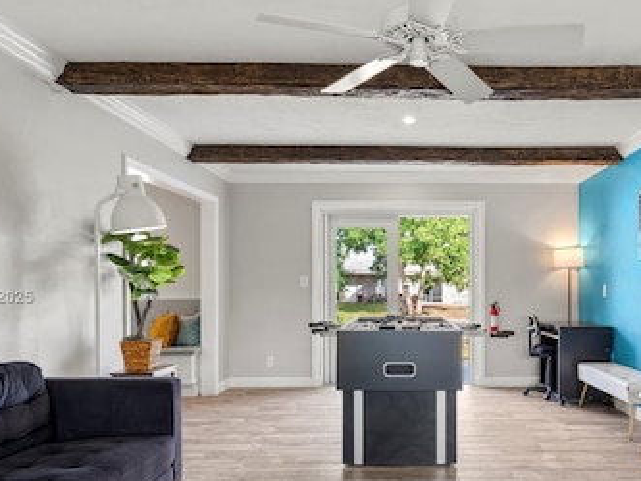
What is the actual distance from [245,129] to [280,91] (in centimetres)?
164

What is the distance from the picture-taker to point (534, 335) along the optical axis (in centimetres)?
610

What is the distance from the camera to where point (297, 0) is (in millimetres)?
2905

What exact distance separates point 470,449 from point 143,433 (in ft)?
7.40

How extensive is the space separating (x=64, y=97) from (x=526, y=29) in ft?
9.22

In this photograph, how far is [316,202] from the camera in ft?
22.8

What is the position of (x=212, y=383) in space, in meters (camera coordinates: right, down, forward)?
(-1.11, 1.52, 6.46)

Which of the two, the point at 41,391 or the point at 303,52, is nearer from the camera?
the point at 41,391

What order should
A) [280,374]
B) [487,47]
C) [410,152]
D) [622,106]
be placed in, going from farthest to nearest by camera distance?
[280,374]
[410,152]
[622,106]
[487,47]

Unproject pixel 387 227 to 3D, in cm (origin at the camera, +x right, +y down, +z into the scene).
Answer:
(80, -14, 702)

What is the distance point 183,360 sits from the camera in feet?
21.2

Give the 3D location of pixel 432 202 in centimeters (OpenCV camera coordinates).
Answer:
(129, -42, 682)

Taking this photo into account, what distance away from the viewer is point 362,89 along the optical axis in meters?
3.67

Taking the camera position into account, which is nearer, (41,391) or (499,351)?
(41,391)

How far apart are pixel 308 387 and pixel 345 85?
4442mm

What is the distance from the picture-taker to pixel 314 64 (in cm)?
369

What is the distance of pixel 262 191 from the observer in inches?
278

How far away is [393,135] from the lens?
210 inches

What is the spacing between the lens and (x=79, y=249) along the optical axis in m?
4.04

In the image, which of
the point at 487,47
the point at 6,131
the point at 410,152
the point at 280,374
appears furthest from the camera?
the point at 280,374

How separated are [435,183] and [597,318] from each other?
2.31m

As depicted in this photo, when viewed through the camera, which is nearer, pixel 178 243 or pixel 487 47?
pixel 487 47

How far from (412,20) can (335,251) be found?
15.7 ft
